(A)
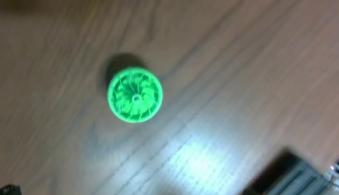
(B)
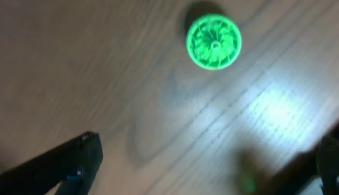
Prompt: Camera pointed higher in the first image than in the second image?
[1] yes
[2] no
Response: 1

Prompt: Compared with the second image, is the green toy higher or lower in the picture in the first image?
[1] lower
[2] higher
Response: 1

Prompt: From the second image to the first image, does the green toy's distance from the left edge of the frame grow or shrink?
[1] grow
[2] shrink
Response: 2

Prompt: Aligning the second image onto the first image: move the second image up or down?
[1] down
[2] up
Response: 1

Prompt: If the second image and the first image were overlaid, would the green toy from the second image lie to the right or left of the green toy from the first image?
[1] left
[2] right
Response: 2

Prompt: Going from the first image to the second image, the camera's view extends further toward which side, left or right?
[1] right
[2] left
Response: 2

